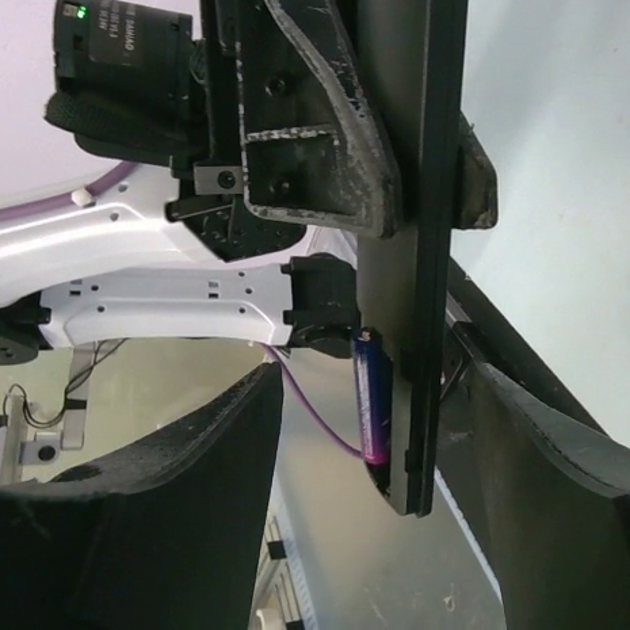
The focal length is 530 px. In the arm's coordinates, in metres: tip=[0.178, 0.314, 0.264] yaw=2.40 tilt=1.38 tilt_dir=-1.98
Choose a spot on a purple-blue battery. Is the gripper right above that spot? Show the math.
Purple-blue battery: at (371, 365)
Spot straight below the gripper: (375, 368)
Error right in the image ≈ 0.004 m
Error up in the image ≈ 0.001 m
Image right, in the arm's axes = (cos(yaw), sin(yaw)) = (cos(2.40), sin(2.40)) = (-0.737, 0.675)
Image up, in the arm's axes = (-sin(yaw), cos(yaw)) = (-0.675, -0.737)
Move = error right × image right + error up × image up = 0.004 × (-0.737, 0.675) + 0.001 × (-0.675, -0.737) = (-0.004, 0.002) m
New position = tip + move = (0.178, 0.314) + (-0.004, 0.002) = (0.174, 0.316) m
Distance to move = √((-0.004)² + 0.002²) = 0.004 m
Lined up (within 0.02 m)? 0.004 < 0.02, so yes
